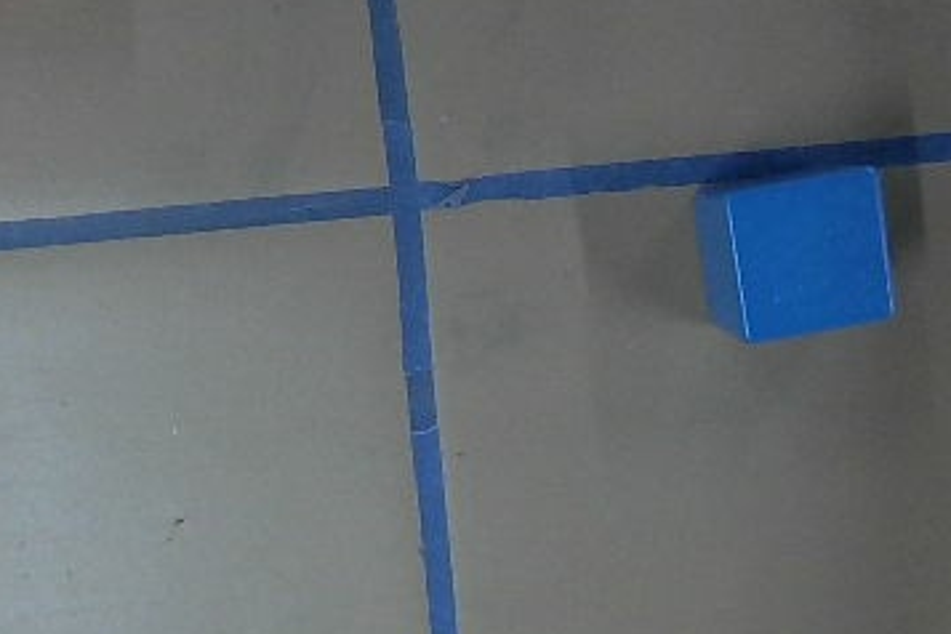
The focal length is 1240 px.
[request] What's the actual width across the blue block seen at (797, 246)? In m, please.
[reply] 0.06 m
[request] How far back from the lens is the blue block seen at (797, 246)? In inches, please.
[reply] 15 in
